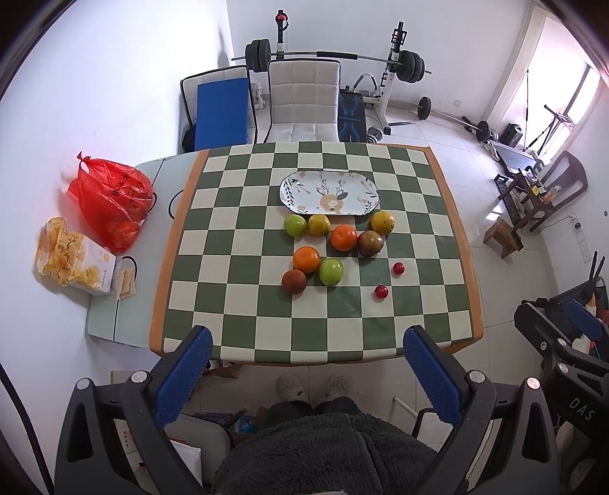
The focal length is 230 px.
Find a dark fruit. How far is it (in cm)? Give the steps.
Position in the image: (295, 279)
Opposite edges: (281, 283), (306, 279)
Apparent size = √((306 - 281)² + (283 - 279)²) = 25 px
Actual size ≈ 5.4 cm
Depth = focal length · actual size / apparent size = 230 · 5.4 / 25 = 49.7 cm
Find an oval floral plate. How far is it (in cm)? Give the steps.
Position in the image: (307, 191)
Opposite edges: (279, 191), (378, 193)
Apparent size = √((378 - 279)² + (193 - 191)²) = 99 px
Actual size ≈ 27.4 cm
Depth = focal length · actual size / apparent size = 230 · 27.4 / 99 = 63.7 cm
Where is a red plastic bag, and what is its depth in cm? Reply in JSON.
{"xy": [113, 193], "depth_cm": 46.1}
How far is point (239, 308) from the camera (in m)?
0.51
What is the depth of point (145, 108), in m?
0.68
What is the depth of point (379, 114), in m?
1.94
